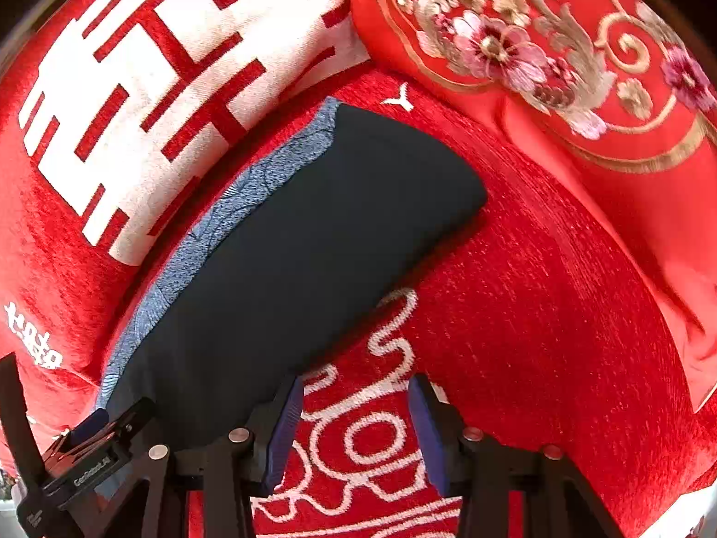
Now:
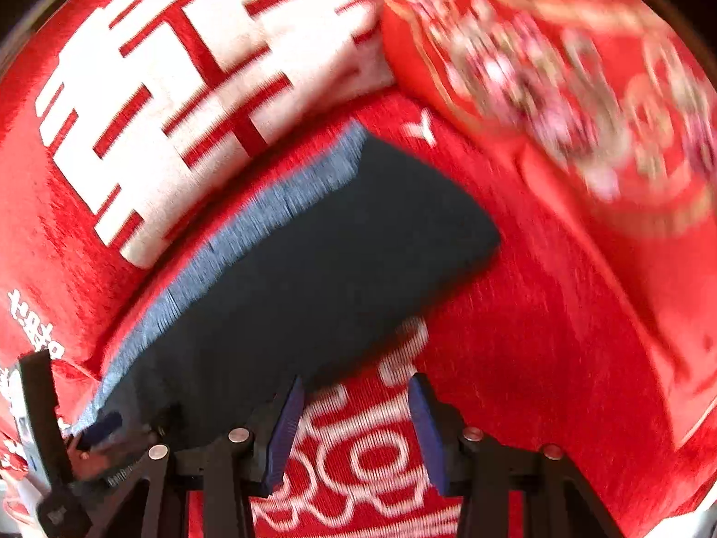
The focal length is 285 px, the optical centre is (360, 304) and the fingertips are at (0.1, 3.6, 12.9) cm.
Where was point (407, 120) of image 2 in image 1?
[386, 95]
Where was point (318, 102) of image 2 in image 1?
[293, 84]
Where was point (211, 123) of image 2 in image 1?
[188, 114]
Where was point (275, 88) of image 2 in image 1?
[248, 74]
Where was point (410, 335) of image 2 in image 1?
[398, 306]
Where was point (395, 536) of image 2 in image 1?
[398, 524]
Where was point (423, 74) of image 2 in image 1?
[395, 43]
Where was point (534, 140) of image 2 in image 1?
[511, 91]
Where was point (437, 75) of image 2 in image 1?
[408, 42]
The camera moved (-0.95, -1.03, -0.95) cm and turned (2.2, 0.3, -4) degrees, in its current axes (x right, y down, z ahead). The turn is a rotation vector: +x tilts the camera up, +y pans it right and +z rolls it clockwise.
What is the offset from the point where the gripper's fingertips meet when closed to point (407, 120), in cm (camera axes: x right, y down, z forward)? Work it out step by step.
In image 1: (386, 95)
Lens distortion: too large to triangulate
Depth ≈ 21.7 cm
Right of the camera ≈ 4.3 cm
Down from the camera ≈ -16.8 cm
From the fingertips = (right, down, depth) - fingertips = (4.3, -16.8, 21.7) - (0.1, 3.6, 12.9) = (4.2, -20.4, 8.8) cm
If I closed now, would that point be between the fingertips? no
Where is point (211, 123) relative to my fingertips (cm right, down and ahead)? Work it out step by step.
In image 1: (188, 114)
Lens distortion: too large to triangulate
Depth ≈ 19.6 cm
Right of the camera ≈ -13.8 cm
Down from the camera ≈ -16.8 cm
From the fingertips = (right, down, depth) - fingertips = (-13.8, -16.8, 19.6) - (0.1, 3.6, 12.9) = (-13.9, -20.4, 6.7) cm
If I closed now, would that point be between the fingertips? no
